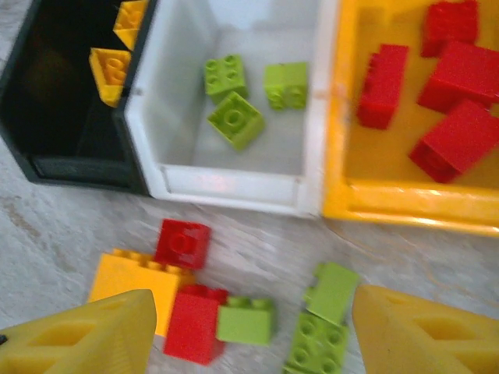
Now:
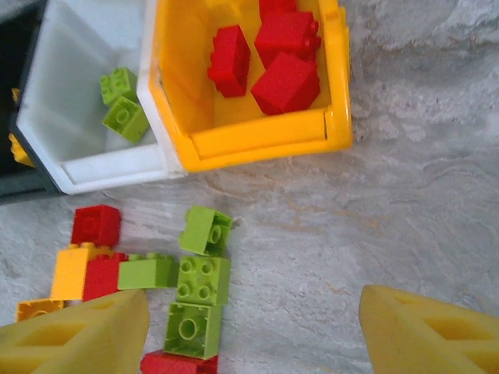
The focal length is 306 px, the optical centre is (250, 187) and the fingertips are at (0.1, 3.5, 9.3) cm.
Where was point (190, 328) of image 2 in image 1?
out of view
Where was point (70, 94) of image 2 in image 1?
[179, 78]
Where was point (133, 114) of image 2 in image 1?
[250, 119]
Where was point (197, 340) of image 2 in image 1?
out of view
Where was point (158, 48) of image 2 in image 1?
[345, 70]
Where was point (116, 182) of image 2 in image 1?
[224, 203]
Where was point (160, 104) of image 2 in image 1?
[333, 141]
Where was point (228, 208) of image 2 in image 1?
[349, 260]
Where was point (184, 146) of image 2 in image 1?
[335, 190]
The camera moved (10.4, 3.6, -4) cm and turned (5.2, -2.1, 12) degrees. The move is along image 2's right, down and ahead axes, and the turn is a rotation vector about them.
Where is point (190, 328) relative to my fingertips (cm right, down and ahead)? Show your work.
Same point in image 1: out of view, so can't triangulate
Depth ≈ 20.4 cm
Right of the camera = (x - centre x) × depth / focal length = (190 - 250) × 20.4 / 306 = -4.0 cm
Down from the camera = (y - centre y) × depth / focal length = (328 - 187) × 20.4 / 306 = 9.4 cm
From the fingertips = (right, down, depth) - fingertips = (-4.0, 9.4, 20.4) - (0.1, 3.5, 9.3) = (-4.1, 5.9, 11.1) cm
Is that point where the fingertips would close? no
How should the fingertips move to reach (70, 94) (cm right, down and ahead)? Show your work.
Same point in image 1: (179, 78)
Lens distortion: small
Corrected for the turn = (179, 78) rotated by (-5.2, 2.1, -12) degrees = (175, 124)
Shift in x = 175 - 70 = 105 px
Pixels from centre = 175 - 250 = -75 px
Depth = (focal length × move right - pixels from centre × move ahead) / shift = (306 × 10.4 - (-75) × (-4)) / 105 = (3182.4 - 300) / 105 = 2882.4 / 105 = 27.5 cm
Right of the camera ≈ -16.4 cm
Down from the camera ≈ -8.4 cm
From the fingertips = (right, down, depth) - fingertips = (-16.4, -8.4, 27.5) - (0.1, 3.5, 9.3) = (-16.5, -11.9, 18.2) cm
Is that point where the fingertips would close? no
